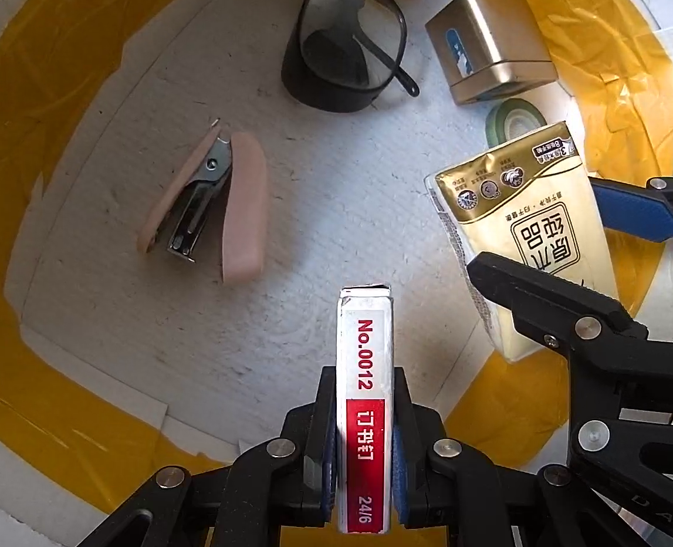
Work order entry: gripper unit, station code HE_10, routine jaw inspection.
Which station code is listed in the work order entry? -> HE_10
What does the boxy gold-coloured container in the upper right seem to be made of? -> Metal, probably tin
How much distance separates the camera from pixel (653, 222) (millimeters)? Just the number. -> 86
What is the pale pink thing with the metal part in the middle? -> It is a stapler, shown with its arms spread open.
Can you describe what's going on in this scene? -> A black gripper is holding a small white and red box above a whitish surface edged with yellow-brown tape. Several everyday items lie around it, including a pink tool, a gold and cream packet, a black cup-like container and a metallic tin. Part of another black mechanical arm or gripper reaches in from the right.
